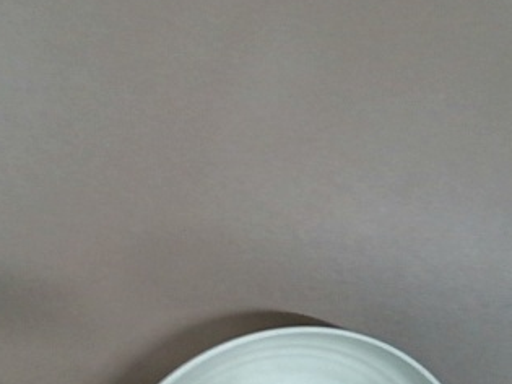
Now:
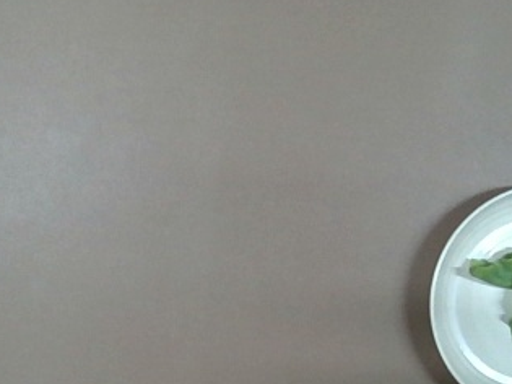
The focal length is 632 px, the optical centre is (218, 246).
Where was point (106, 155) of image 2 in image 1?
out of view
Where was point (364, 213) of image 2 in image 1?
[26, 310]
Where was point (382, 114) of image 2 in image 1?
[94, 143]
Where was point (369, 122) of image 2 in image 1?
[67, 152]
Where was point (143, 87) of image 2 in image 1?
out of view
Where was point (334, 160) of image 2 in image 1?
out of view
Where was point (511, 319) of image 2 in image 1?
out of view
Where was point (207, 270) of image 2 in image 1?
out of view
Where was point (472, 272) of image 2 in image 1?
out of view
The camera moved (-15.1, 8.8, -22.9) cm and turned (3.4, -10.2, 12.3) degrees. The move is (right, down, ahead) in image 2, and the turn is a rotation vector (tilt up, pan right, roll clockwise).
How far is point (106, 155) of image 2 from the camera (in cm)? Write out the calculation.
Same point in image 1: out of view, so can't triangulate
Estimated depth ≈ 53.2 cm
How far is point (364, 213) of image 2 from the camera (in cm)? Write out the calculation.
Same point in image 1: (26, 310)
Lens distortion: small
Corrected for the turn = (26, 310) rotated by (-3.4, 10.2, -12.3) degrees = (163, 372)
Shift in x = 163 - 364 = -201 px
Pixels from centre = 163 - 218 = -55 px
Depth = (focal length × move right - pixels from centre × move ahead) / shift = (632 × (-15.1) - (-55) × (-22.9)) / (-201) = (-9543.2 - 1259.5) / (-201) = -10802.7 / (-201) = 53.7 cm
